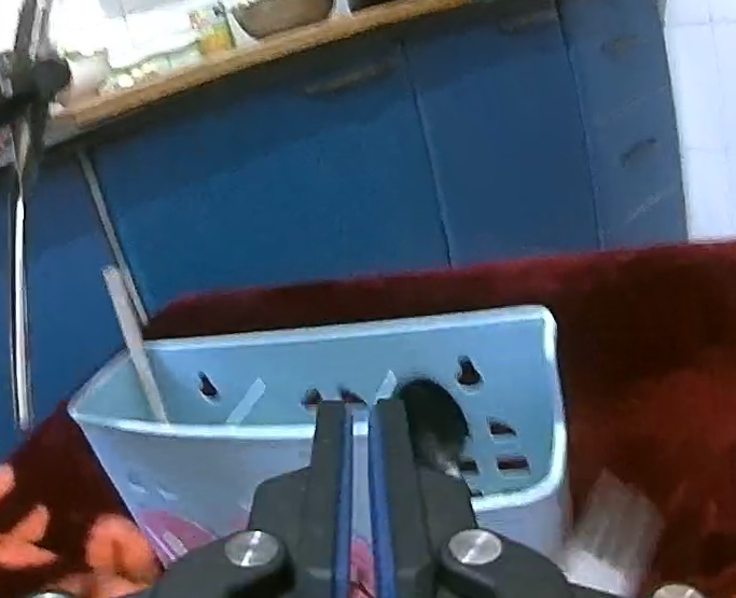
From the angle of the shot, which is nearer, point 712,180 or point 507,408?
point 507,408

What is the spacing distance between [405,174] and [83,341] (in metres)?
0.50

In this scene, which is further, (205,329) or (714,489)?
(205,329)

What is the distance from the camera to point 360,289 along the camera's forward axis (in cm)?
54.9

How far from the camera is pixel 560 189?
1151mm

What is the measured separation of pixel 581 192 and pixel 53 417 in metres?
1.01

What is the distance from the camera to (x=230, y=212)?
787mm

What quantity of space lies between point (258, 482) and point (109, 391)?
3.84 inches

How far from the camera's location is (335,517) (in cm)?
8.7

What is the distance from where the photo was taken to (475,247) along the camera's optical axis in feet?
3.45

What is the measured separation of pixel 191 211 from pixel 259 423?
51.4cm

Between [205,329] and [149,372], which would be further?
[205,329]

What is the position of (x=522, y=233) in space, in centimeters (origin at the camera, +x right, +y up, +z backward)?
(26.5, 11.1, -111.1)

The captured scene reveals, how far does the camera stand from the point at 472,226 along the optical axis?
3.402ft

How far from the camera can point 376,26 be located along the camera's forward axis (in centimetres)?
81.8

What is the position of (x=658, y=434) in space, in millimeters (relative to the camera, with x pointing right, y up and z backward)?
(143, -69, -300)

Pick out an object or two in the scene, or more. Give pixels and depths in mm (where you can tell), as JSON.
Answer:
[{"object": "pale straw-like stick", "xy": [136, 345], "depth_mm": 294}, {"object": "holder", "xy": [524, 366], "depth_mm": 240}, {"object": "spoon", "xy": [19, 259]}]

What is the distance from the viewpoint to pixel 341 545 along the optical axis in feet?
0.28
